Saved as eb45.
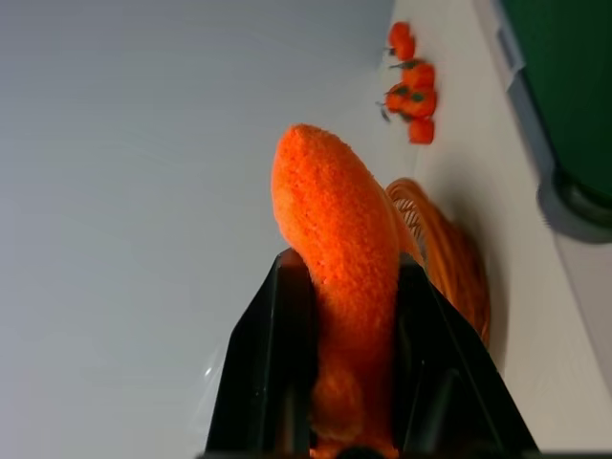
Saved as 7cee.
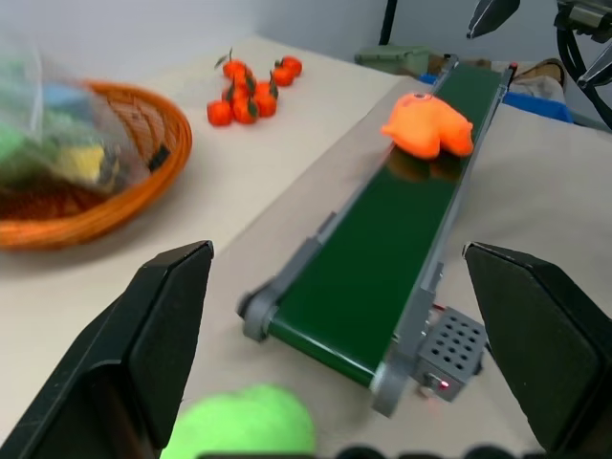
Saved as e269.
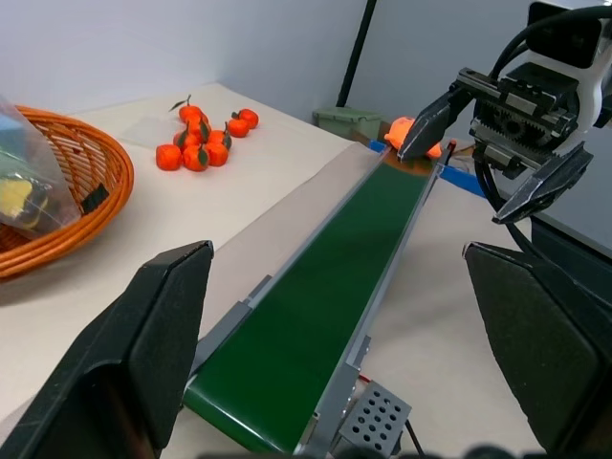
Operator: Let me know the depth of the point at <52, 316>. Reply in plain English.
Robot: From the viewpoint of this photo, the point at <52, 316> is 0.317 metres away.
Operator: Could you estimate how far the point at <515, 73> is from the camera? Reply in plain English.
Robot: The point at <515, 73> lies at roughly 0.225 metres from the camera.
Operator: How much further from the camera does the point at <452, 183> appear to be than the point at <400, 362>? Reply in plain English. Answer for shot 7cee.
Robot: From the viewpoint, the point at <452, 183> is farther than the point at <400, 362> by approximately 0.148 metres.
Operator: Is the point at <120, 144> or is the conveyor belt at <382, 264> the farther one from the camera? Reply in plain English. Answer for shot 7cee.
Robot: Looking at the point at <120, 144> and the conveyor belt at <382, 264>, the one further back is the point at <120, 144>.
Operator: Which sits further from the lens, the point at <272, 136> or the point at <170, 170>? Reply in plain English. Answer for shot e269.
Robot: Looking at the point at <170, 170> and the point at <272, 136>, the one further back is the point at <272, 136>.
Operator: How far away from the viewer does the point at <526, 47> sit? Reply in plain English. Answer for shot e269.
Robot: The point at <526, 47> is at a depth of 0.229 metres.
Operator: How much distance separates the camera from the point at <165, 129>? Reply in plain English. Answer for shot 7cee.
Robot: Relative to the camera, the point at <165, 129> sits at a depth of 0.439 metres.
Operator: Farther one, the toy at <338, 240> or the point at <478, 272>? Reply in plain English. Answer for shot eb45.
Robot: Looking at the toy at <338, 240> and the point at <478, 272>, the one further back is the point at <478, 272>.
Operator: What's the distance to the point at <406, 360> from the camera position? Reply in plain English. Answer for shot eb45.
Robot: Seen from the camera, the point at <406, 360> lies at a depth of 0.066 metres.
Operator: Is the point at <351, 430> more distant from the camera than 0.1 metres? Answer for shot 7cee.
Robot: yes
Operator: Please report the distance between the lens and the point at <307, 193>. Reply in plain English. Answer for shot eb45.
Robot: In camera coordinates, the point at <307, 193> has a depth of 0.078 metres.
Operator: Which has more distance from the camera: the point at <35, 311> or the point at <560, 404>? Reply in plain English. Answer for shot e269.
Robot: Seen from the camera, of the point at <560, 404> and the point at <35, 311> the further one is the point at <35, 311>.
